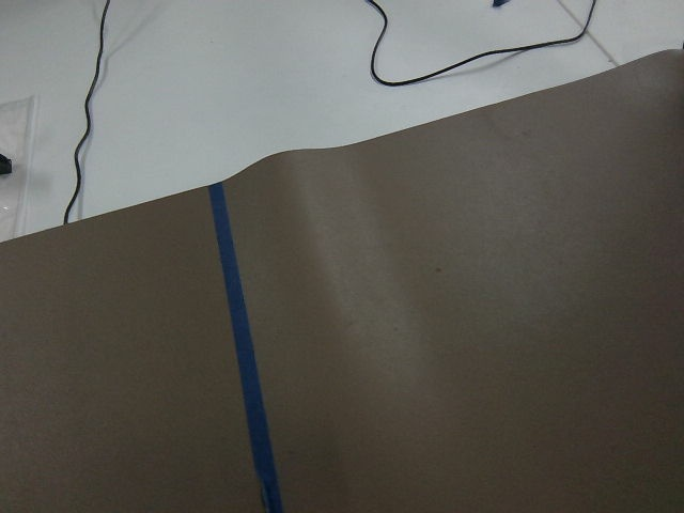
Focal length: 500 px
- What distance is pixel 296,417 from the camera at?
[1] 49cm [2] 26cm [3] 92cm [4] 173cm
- [2]
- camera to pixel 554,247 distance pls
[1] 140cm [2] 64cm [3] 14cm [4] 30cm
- [4]
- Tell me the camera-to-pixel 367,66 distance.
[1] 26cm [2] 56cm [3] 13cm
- [2]
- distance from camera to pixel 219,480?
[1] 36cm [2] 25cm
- [2]
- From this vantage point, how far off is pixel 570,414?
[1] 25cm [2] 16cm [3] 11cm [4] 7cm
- [1]
